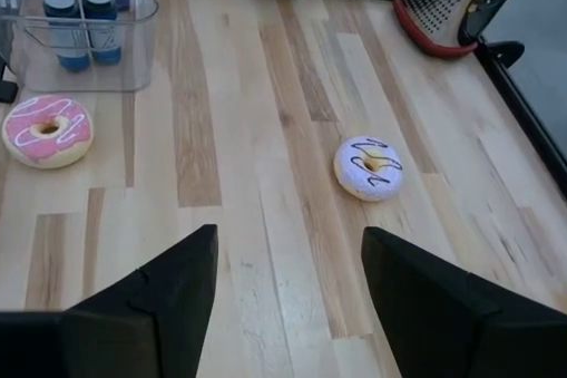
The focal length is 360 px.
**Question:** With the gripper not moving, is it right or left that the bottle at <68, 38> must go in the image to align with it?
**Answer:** right

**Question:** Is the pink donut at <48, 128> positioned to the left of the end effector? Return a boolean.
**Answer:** true

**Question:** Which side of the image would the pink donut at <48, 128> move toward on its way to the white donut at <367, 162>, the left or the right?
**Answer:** right

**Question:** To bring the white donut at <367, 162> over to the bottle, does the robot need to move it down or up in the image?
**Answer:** up

